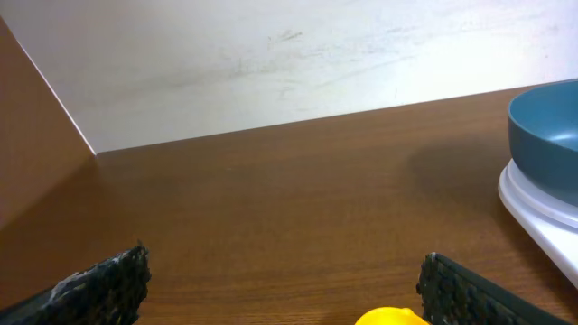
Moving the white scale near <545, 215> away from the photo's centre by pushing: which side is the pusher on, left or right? left
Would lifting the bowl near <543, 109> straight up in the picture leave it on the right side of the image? yes
